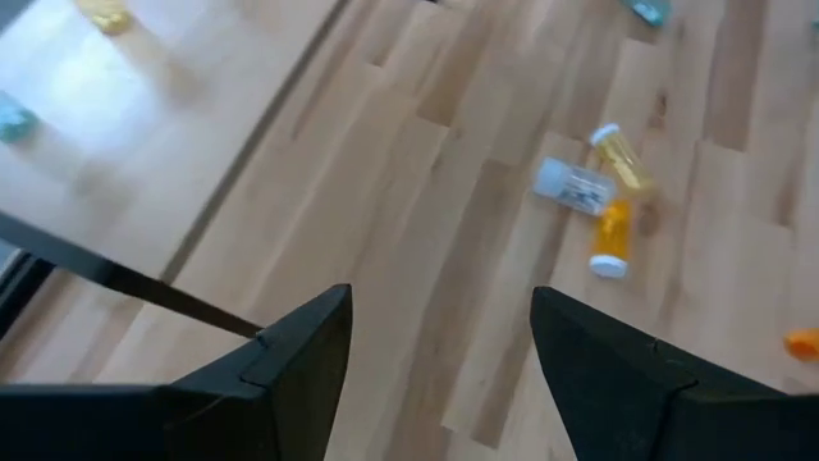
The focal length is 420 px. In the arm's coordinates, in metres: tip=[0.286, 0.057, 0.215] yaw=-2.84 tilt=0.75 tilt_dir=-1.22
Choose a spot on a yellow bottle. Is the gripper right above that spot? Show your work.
Yellow bottle: pixel (609, 251)
Going straight down, the gripper lands at: (438, 375)
Offset right in the image ≈ 0.140 m
Offset up in the image ≈ 0.093 m
Image right, in the arm's axes = (cos(yaw), sin(yaw)) = (cos(-2.84), sin(-2.84)) = (-0.955, -0.297)
Image up, in the arm's axes = (-sin(yaw), cos(yaw)) = (0.297, -0.955)
Move = offset right × image right + offset up × image up = 0.140 × (-0.955, -0.297) + 0.093 × (0.297, -0.955) = (-0.106, -0.130) m
Target = tip + move = (0.286, 0.057) + (-0.106, -0.130) = (0.180, -0.073) m
Distance to move = √((-0.106)² + (-0.130)²) = 0.168 m
Lined up (within 0.02 m)? 0.168 ≥ 0.02, so no
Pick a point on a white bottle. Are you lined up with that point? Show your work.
White bottle: pixel (584, 190)
Going straight down, the gripper lands at: (438, 375)
Offset right in the image ≈ 0.128 m
Offset up in the image ≈ 0.149 m
Image right, in the arm's axes = (cos(yaw), sin(yaw)) = (cos(-2.84), sin(-2.84)) = (-0.955, -0.297)
Image up, in the arm's axes = (-sin(yaw), cos(yaw)) = (0.297, -0.955)
Move = offset right × image right + offset up × image up = 0.128 × (-0.955, -0.297) + 0.149 × (0.297, -0.955) = (-0.078, -0.180) m
Target = tip + move = (0.286, 0.057) + (-0.078, -0.180) = (0.208, -0.123) m
Distance to move = √((-0.078)² + (-0.180)²) = 0.196 m
Lined up (within 0.02 m)? 0.196 ≥ 0.02, so no
